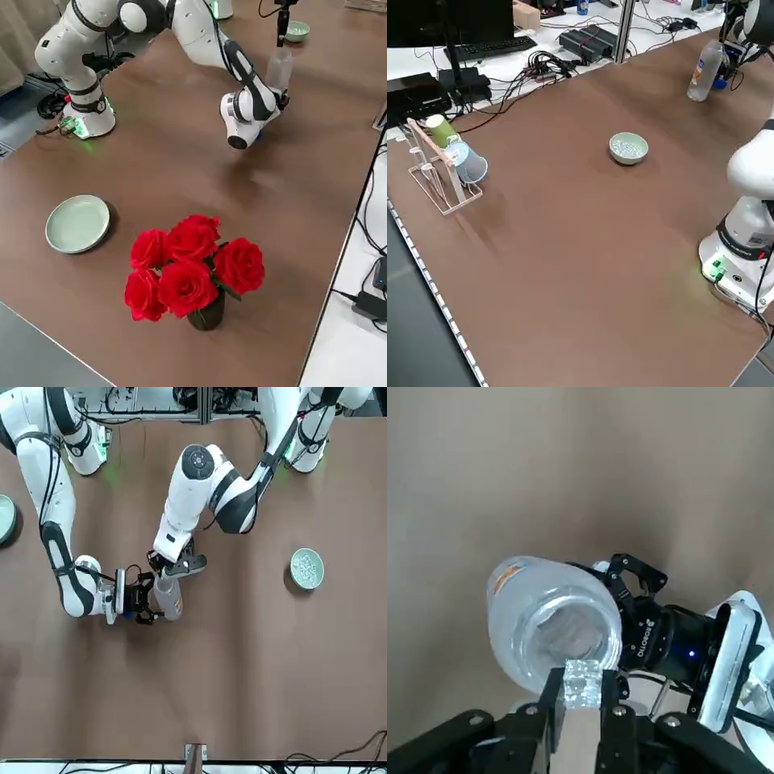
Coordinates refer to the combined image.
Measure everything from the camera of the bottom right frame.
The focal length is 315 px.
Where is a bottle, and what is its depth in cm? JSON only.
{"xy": [553, 632], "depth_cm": 18.5}
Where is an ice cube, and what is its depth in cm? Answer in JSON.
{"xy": [581, 678], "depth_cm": 14.9}
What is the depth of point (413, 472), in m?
0.340
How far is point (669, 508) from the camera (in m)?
0.455
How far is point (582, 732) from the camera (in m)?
0.447
